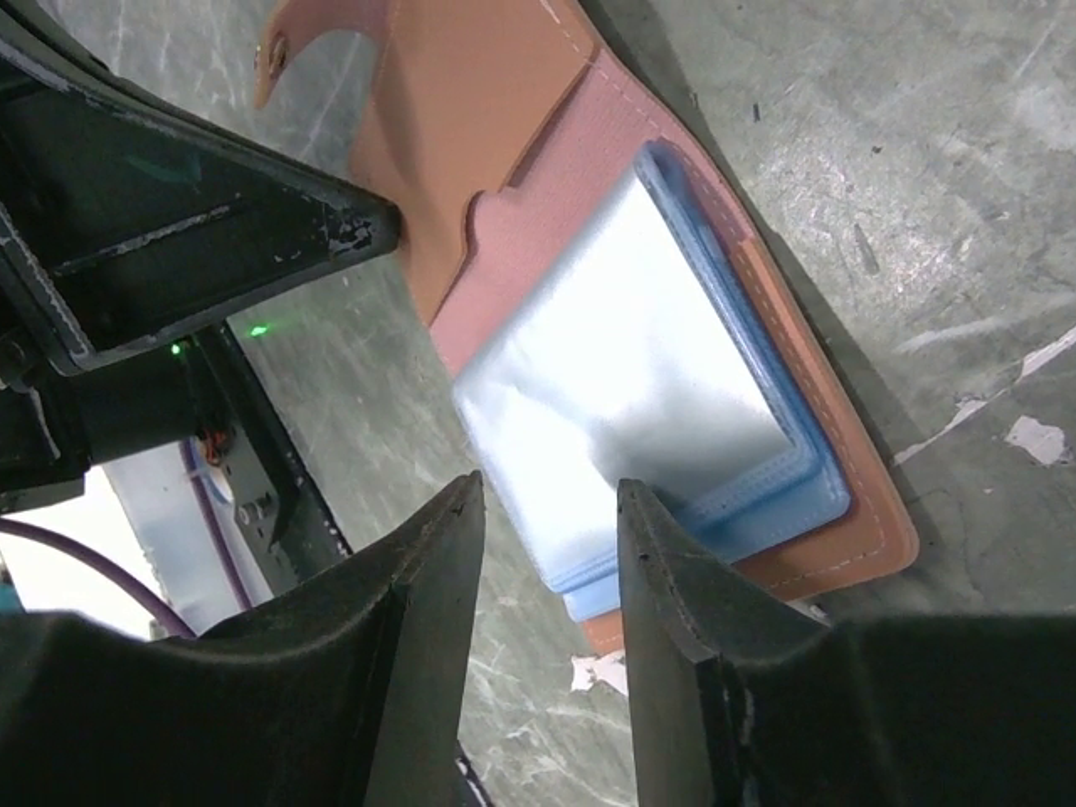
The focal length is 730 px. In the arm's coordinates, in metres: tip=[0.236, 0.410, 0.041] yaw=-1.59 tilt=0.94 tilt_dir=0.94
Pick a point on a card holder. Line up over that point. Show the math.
Card holder: at (629, 385)
Going straight down, the gripper lands at: (601, 469)
Offset right in the image: about 0.008 m
Offset up in the image: about 0.021 m
Image right, in the arm's axes = (cos(yaw), sin(yaw)) = (cos(-1.59), sin(-1.59)) = (-0.019, -1.000)
Image up, in the arm's axes = (-sin(yaw), cos(yaw)) = (1.000, -0.019)
Move = offset right * image right + offset up * image up = 0.008 * (-0.019, -1.000) + 0.021 * (1.000, -0.019) = (0.021, -0.008) m
Target = tip + move = (0.236, 0.410) + (0.021, -0.008) = (0.257, 0.402) m
Distance to move = sqrt(0.021^2 + (-0.008)^2) = 0.022 m
Lined up already (within 0.02 m)? 0.022 >= 0.02, so no
